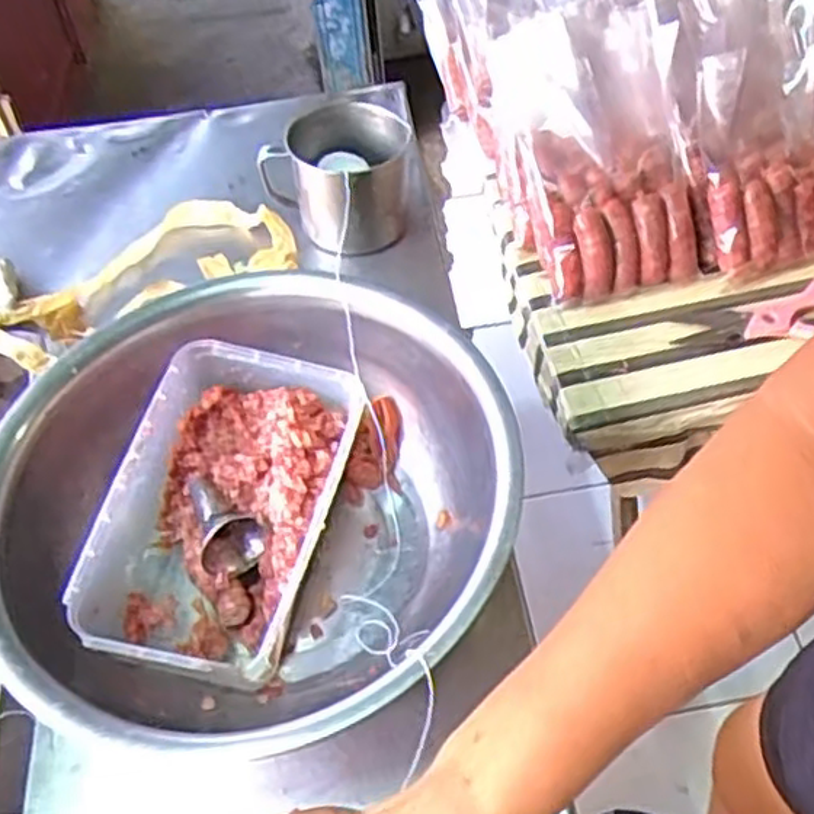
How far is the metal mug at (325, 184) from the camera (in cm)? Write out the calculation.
Edge pixels: (256, 168), (408, 168)
Real size ~ 15.8 cm
Apparent size = 408 - 256 = 152 px
Focal length ~ 870 px
Depth = focal length * real size / apparent size = 870 * 15.8 / 152 = 90.4 cm
